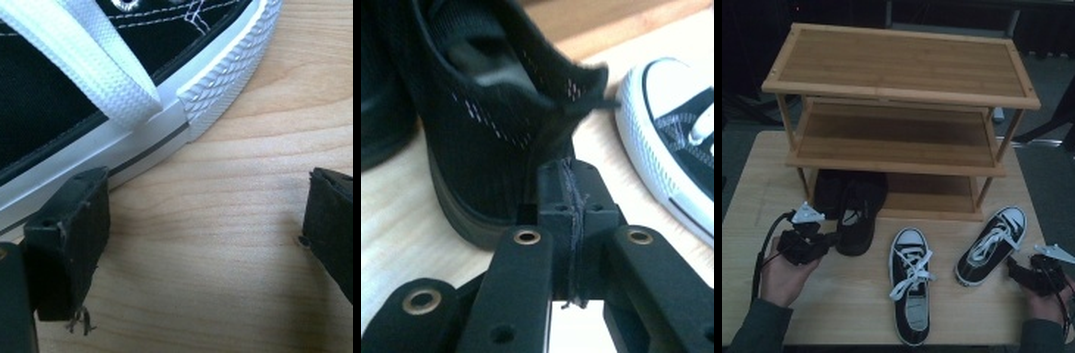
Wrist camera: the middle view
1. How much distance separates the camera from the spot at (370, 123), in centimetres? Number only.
16.7
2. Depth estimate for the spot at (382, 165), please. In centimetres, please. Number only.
20.6
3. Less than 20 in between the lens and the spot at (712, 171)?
yep
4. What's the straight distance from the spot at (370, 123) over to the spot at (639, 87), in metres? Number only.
0.175
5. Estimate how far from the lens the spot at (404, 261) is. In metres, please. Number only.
0.182
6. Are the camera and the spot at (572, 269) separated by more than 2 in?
yep
